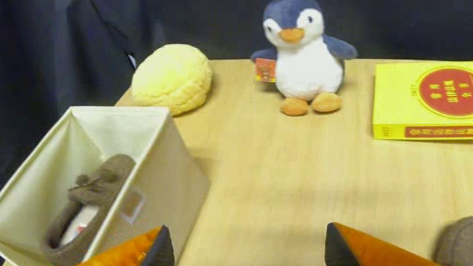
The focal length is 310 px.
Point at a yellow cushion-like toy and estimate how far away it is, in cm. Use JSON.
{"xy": [173, 76], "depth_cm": 53.8}
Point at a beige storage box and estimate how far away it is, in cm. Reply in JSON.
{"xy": [98, 133], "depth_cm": 41.4}
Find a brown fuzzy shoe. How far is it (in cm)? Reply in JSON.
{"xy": [469, 252], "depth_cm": 22.2}
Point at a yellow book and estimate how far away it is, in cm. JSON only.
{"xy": [445, 100], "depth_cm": 40.8}
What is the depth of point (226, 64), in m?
0.731
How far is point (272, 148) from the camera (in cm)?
48.2
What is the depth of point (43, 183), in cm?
35.5
